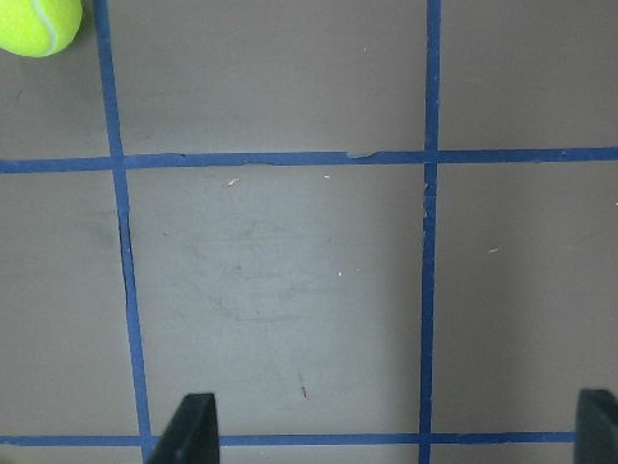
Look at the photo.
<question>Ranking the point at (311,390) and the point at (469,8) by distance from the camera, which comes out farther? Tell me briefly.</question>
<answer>Farther: the point at (311,390)</answer>
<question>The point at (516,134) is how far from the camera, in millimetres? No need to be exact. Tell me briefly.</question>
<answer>The camera is 441mm from the point at (516,134).</answer>
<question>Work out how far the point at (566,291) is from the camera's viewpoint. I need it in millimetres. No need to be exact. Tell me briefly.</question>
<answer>I'd estimate 461mm.</answer>
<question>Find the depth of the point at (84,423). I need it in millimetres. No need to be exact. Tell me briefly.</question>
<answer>It's about 518mm away.</answer>
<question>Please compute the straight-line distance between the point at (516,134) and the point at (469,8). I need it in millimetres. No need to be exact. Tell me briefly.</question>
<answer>Approximately 97mm.</answer>
